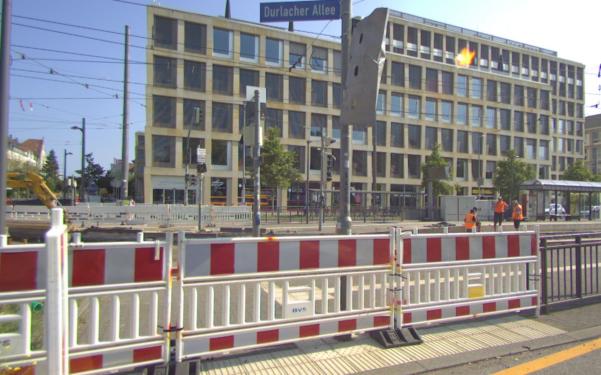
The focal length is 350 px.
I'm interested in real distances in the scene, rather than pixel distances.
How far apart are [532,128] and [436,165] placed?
86.7 feet

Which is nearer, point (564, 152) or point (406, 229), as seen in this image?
point (406, 229)

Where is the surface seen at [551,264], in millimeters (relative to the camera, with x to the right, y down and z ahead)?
(5673, 1666, 7810)

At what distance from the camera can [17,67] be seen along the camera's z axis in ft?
7.44

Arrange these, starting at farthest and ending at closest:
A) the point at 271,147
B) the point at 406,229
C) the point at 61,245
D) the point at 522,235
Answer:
the point at 271,147 > the point at 406,229 > the point at 61,245 > the point at 522,235

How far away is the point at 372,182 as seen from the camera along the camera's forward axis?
36.5 metres

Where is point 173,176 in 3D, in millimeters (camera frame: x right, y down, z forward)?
(-12532, -1039, 34086)

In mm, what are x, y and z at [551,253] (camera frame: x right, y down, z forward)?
(6815, 1729, 9387)

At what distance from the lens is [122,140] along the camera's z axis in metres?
25.0

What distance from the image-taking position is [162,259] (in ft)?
36.8

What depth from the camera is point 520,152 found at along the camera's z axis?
171 feet

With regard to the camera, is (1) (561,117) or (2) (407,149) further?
(1) (561,117)

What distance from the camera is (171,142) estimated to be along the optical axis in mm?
34099

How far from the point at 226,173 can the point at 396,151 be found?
2162 cm

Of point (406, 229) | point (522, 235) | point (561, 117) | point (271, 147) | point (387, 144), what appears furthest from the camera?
point (561, 117)

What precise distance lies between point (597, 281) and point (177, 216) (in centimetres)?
1698

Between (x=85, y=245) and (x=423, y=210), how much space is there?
19597 millimetres

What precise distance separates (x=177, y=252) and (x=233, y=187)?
23.4m

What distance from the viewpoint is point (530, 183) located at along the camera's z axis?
2484 centimetres

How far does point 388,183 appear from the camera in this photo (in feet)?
142

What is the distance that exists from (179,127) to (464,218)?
2737cm

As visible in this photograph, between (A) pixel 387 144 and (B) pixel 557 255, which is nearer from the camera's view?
(B) pixel 557 255

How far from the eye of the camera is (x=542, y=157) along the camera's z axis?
53.8 m
